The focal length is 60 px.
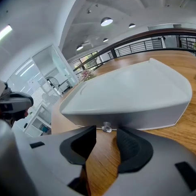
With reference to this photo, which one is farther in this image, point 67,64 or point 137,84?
point 67,64

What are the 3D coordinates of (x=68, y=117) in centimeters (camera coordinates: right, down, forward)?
(-7.6, 5.0, 15.0)

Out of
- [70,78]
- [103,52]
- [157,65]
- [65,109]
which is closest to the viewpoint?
[157,65]

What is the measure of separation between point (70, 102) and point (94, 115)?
0.099 metres

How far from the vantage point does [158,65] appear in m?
0.077

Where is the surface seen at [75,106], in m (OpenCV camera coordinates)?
(-0.048, 0.018, 0.132)

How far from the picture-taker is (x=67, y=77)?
10.432 feet

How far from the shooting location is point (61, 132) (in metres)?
0.204

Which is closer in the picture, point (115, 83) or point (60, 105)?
point (115, 83)

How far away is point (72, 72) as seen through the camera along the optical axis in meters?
2.453

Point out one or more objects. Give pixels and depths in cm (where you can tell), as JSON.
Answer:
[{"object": "small clear knob", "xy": [107, 127]}, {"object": "box", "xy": [131, 92], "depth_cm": 7.8}]

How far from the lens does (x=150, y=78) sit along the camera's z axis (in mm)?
73

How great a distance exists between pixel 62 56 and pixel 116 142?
298.4cm

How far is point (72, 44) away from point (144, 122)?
17.988ft

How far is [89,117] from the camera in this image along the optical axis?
0.106 metres

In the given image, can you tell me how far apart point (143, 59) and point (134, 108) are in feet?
1.641

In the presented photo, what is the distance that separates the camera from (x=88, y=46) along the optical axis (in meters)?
4.229

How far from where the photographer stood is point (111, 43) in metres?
5.055
